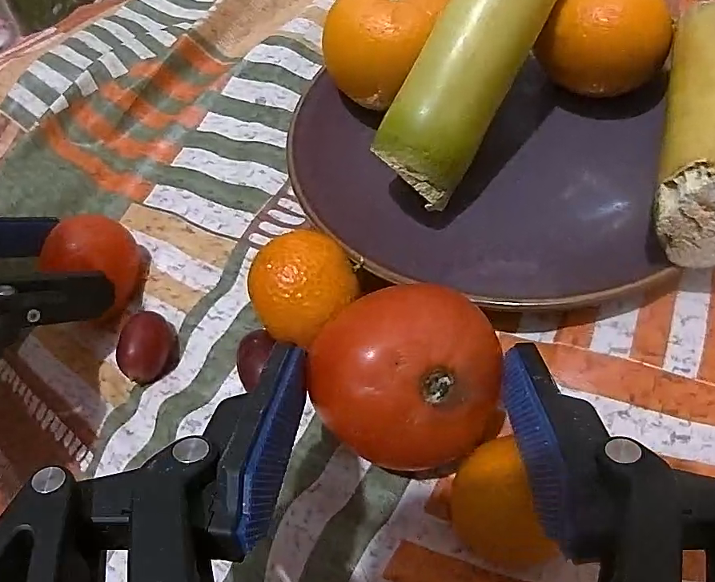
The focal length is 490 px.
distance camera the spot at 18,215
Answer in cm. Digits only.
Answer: 22.1
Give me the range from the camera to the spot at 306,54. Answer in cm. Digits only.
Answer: 24.4
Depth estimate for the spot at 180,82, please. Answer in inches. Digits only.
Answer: 10.9
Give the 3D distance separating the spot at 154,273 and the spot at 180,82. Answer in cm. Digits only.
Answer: 14.8
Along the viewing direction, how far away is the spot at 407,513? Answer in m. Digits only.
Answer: 0.125
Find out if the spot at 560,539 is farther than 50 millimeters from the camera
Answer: Yes
